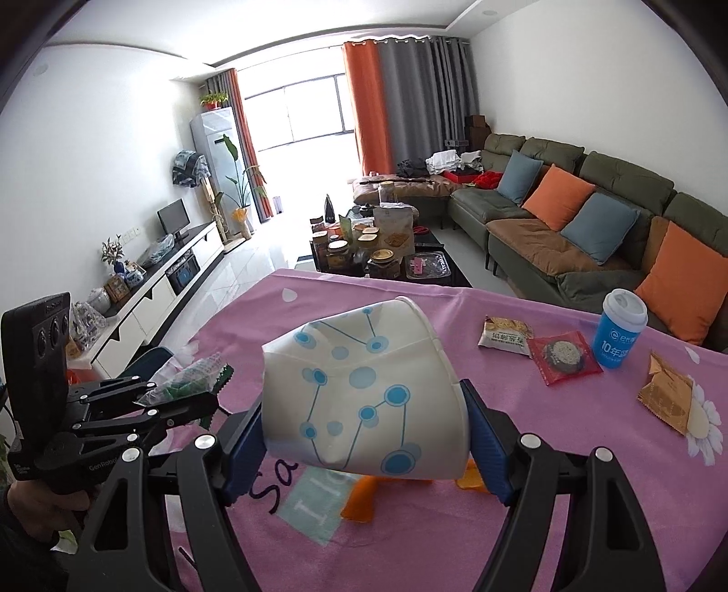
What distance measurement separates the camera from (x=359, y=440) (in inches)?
3.63

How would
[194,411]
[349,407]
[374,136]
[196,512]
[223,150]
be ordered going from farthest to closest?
1. [374,136]
2. [223,150]
3. [194,411]
4. [349,407]
5. [196,512]

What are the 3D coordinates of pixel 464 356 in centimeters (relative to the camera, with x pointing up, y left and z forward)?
(-4.3, -10.3, 27.9)

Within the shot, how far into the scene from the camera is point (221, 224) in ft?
9.295

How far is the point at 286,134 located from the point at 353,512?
4428 millimetres

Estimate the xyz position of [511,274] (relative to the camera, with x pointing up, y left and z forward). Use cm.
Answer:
(22.2, -78.7, 135.9)

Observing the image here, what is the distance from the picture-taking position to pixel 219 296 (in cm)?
208.6

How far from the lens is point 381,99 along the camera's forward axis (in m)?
2.701

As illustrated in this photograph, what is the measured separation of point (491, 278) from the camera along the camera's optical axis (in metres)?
1.672

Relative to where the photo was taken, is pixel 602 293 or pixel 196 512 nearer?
pixel 196 512

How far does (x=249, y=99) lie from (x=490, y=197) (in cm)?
367.1

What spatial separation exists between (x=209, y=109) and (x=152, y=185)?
1.324 meters

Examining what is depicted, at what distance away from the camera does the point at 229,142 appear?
2.517 meters

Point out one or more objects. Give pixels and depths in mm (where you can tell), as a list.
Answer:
- squashed white paper cup (364,401): 101 mm
- blue lidded cup (619,335)
- brown wrapper (667,396)
- red packet (564,358): 242 mm
- snack packet (503,335): 280 mm
- cluttered coffee table (378,255): 992 mm

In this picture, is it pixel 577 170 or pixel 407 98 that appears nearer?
pixel 577 170

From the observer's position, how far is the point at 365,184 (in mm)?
2537

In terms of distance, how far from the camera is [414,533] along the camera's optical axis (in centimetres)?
15.2

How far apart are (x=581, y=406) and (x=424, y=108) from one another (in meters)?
3.798
